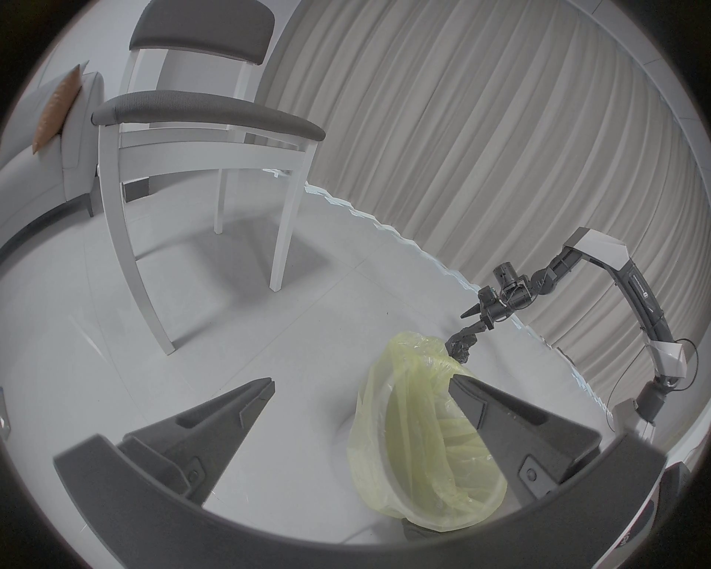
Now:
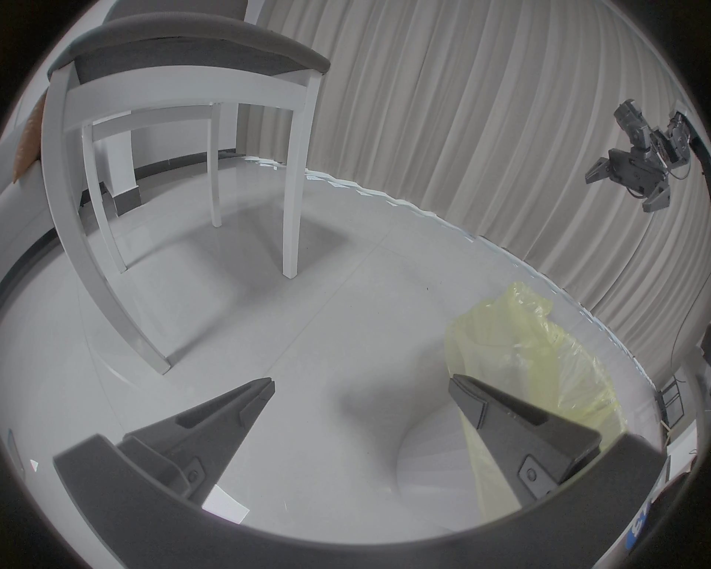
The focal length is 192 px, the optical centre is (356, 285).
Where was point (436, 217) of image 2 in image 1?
[416, 246]
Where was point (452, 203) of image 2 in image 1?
[431, 236]
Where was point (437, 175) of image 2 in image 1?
[423, 208]
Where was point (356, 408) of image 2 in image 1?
[309, 398]
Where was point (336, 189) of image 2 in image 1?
[330, 206]
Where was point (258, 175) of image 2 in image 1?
[258, 182]
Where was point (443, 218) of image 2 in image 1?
[422, 248]
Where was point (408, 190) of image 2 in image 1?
[395, 217]
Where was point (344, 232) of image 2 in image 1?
[327, 253]
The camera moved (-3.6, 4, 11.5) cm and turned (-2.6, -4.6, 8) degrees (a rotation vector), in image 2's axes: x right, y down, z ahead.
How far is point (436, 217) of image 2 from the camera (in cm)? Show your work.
Match in image 1: (416, 246)
Lens distortion: too large to triangulate
Depth ≈ 118.1 cm
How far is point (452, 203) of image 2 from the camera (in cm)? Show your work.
Match in image 1: (431, 236)
Lens distortion: too large to triangulate
Depth ≈ 106.6 cm
